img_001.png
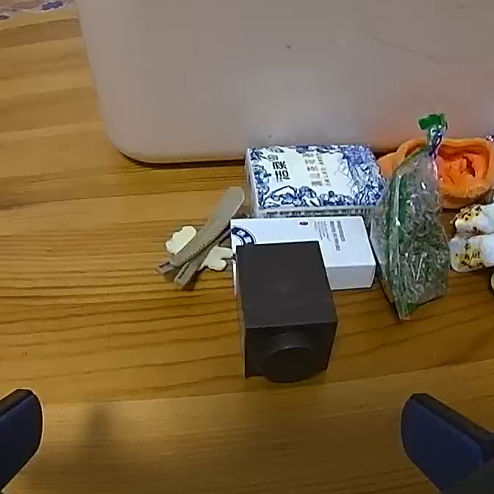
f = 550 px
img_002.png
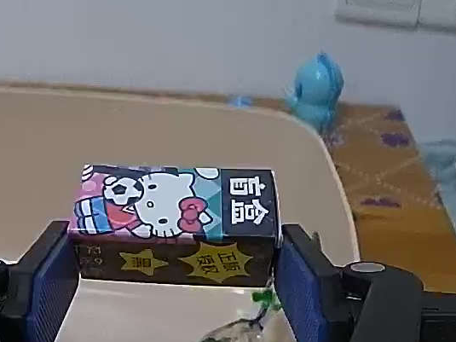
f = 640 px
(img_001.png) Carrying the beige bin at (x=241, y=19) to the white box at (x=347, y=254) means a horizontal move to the right in the frame.
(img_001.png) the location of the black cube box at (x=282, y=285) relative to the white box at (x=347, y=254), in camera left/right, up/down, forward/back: 3.1 centimeters to the left, 1.1 centimeters down and 3.0 centimeters back
